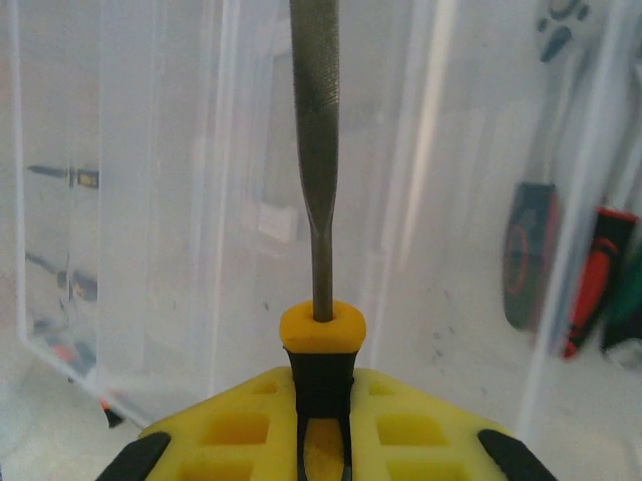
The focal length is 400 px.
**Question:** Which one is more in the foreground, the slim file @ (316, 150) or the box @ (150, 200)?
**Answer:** The closer one is the slim file.

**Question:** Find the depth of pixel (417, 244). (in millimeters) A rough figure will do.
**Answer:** I'd estimate 212 mm.

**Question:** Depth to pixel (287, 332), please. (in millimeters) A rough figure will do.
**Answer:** It's 78 mm away.

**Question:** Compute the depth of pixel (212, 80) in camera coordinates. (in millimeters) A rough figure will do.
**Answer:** The camera is 278 mm from pixel (212, 80).

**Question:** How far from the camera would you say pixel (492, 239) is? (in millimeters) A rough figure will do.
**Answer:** Its depth is about 193 mm.

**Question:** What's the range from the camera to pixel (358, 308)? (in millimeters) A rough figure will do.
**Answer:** That's 235 mm.

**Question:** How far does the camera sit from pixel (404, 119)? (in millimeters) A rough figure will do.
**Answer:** I'd say 209 mm.

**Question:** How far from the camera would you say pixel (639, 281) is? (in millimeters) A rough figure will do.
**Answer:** Somewhere near 153 mm.

